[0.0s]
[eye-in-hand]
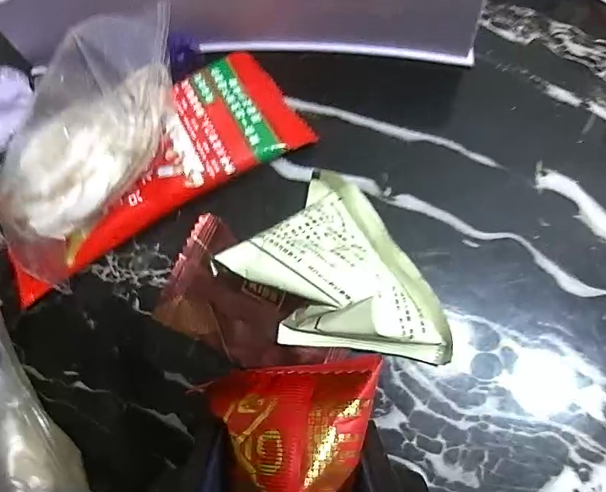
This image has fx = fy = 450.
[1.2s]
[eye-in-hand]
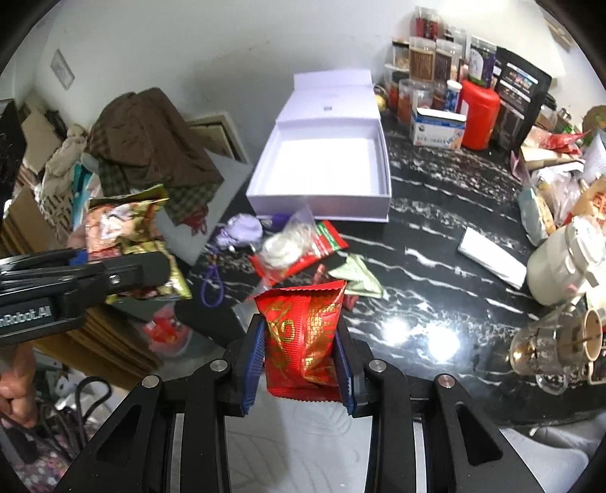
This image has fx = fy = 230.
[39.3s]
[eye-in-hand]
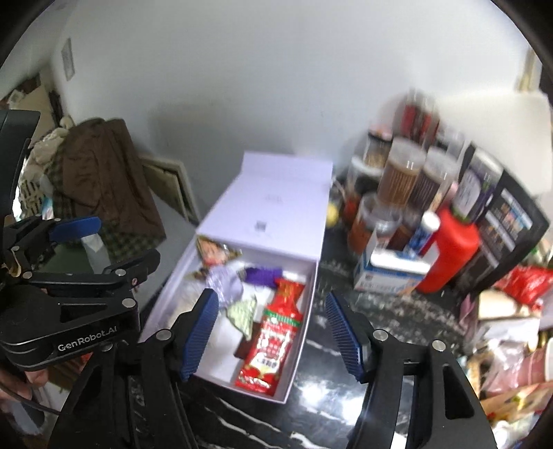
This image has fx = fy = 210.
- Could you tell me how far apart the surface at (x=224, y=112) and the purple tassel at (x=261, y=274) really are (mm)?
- 497 millimetres
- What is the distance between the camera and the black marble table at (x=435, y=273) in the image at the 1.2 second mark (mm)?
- 295 millimetres
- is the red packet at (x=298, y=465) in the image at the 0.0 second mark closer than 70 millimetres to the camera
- no
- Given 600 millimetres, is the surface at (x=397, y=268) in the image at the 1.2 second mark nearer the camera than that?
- yes
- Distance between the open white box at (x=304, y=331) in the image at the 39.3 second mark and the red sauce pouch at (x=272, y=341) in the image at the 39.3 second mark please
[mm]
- 52 millimetres
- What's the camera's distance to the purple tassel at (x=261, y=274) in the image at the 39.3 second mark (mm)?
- 364 millimetres
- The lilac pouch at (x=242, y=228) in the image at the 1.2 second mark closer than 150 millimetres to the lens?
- no
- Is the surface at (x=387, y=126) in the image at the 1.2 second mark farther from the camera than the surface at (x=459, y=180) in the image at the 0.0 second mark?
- yes
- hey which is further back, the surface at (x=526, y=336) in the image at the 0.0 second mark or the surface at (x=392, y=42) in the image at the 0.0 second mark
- the surface at (x=392, y=42) in the image at the 0.0 second mark
